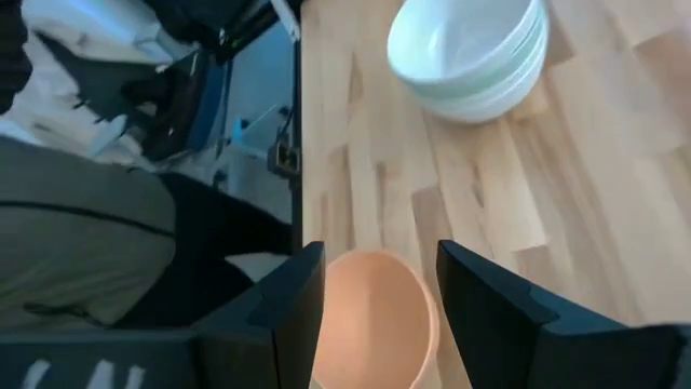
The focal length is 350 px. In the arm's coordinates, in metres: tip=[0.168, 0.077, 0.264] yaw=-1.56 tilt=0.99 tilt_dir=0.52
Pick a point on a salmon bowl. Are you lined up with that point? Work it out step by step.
Salmon bowl: at (371, 313)
Going straight down, the gripper lands at: (547, 328)
Gap right in the picture ≈ -0.174 m
Gap up in the picture ≈ 0.024 m
Picture right, in the arm's axes = (cos(yaw), sin(yaw)) = (cos(-1.56), sin(-1.56)) = (0.011, -1.000)
Picture up, in the arm's axes = (-sin(yaw), cos(yaw)) = (1.000, 0.011)
Move = gap right × picture right + gap up × picture up = -0.174 × (0.011, -1.000) + 0.024 × (1.000, 0.011) = (0.022, 0.174) m
New position = tip + move = (0.168, 0.077) + (0.022, 0.174) = (0.190, 0.251) m
Length of the move = √(0.022² + 0.174²) = 0.175 m
Lined up (within 0.02 m)? 0.175 ≥ 0.02, so no
